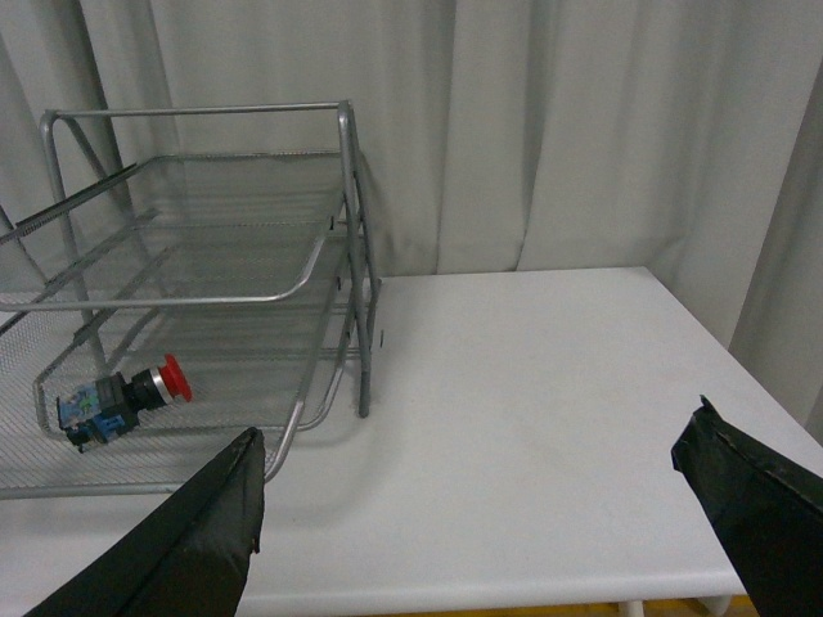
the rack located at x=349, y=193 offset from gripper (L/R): left 70 mm
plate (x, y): not found
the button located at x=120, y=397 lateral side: left
